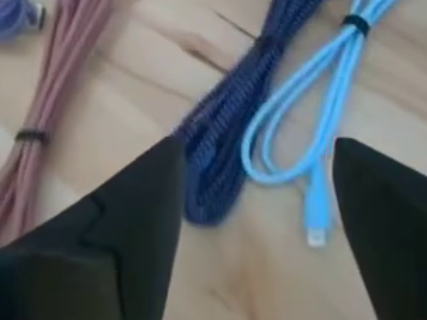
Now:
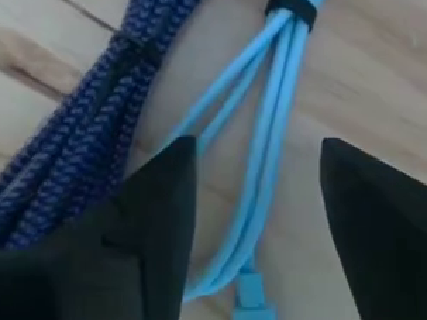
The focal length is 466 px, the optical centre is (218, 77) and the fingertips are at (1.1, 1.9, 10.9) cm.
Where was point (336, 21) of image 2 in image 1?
[381, 36]
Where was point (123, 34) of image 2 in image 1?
[257, 34]
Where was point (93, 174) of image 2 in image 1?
[243, 112]
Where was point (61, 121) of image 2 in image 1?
[227, 82]
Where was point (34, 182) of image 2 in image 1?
[212, 114]
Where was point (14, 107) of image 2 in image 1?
[194, 72]
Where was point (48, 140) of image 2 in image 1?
[220, 92]
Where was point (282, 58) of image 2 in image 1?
[347, 53]
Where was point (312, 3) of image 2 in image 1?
[367, 23]
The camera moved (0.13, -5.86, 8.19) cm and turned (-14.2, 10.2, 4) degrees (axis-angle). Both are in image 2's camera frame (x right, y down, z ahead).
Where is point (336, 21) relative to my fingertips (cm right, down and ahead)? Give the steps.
Match in image 1: (381, 36)
Lens distortion: small
Without the rotation = (381, 36) rotated by (14.2, -10.2, -4) degrees = (291, -90)
Parallax in y = -90 - 21 = -111 px
Pixels from centre = -90 - 77 = -167 px
Depth = (focal length * move down - pixels from centre * move ahead) / parallax = (466 * (-5.86) - (-167) * 8.19) / (-111) = (-2730.76 - (-1367.73)) / (-111) = -1363.03 / (-111) = 12.3 cm
Right of the camera = (x - centre x) * depth / focal length = (336 - 218) * 12.3 / 466 = 3.1 cm
Down from the camera = (y - centre y) * depth / focal length = (21 - 77) * 12.3 / 466 = -1.5 cm
From the fingertips = (right, down, depth) - fingertips = (3.1, -1.5, 12.3) - (1.1, 1.9, 10.9) = (2.0, -3.4, 1.4) cm
Between the fingers? no
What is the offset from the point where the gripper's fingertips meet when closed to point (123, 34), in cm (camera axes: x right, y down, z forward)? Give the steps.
Match in image 1: (257, 34)
Lens distortion: small
Without the rotation = (257, 34) rotated by (14.2, -10.2, -4) degrees = (166, -88)
Parallax in y = -88 - 34 = -122 px
Pixels from centre = -88 - 77 = -165 px
Depth = (focal length * move down - pixels from centre * move ahead) / parallax = (466 * (-5.86) - (-165) * 8.19) / (-122) = (-2730.76 - (-1351.35)) / (-122) = -1379.41 / (-122) = 11.3 cm
Right of the camera = (x - centre x) * depth / focal length = (123 - 218) * 11.3 / 466 = -2.3 cm
Down from the camera = (y - centre y) * depth / focal length = (34 - 77) * 11.3 / 466 = -1.0 cm
From the fingertips = (right, down, depth) - fingertips = (-2.3, -1.0, 11.3) - (1.1, 1.9, 10.9) = (-3.4, -2.9, 0.4) cm
Between the fingers? no
